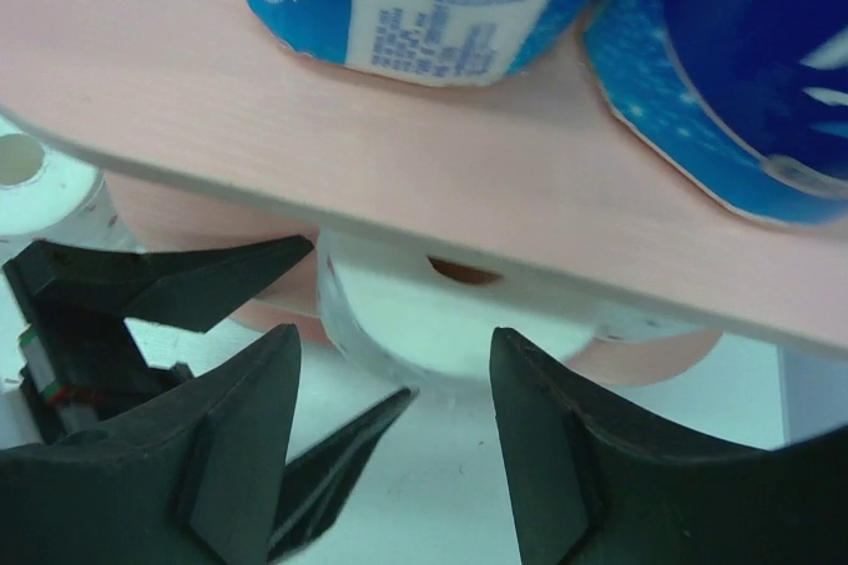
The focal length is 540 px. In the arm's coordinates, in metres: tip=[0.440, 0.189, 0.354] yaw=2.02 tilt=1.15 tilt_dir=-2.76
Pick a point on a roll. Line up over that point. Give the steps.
Roll: pixel (20, 193)
Where the gripper would land: (376, 348)
Offset right in the image ≈ -0.224 m
Offset up in the image ≈ 0.120 m
Image right, in the arm's axes = (cos(yaw), sin(yaw)) = (cos(2.02), sin(2.02)) = (-0.434, 0.901)
Image up, in the arm's axes = (-sin(yaw), cos(yaw)) = (-0.901, -0.434)
Move = offset right · image right + offset up · image up = -0.224 · (-0.434, 0.901) + 0.120 · (-0.901, -0.434) = (-0.011, -0.254) m
New position = tip + move = (0.440, 0.189) + (-0.011, -0.254) = (0.429, -0.065) m
Distance to move = √((-0.011)² + (-0.254)²) = 0.254 m
Already lined up (within 0.02 m)? 0.254 ≥ 0.02, so no
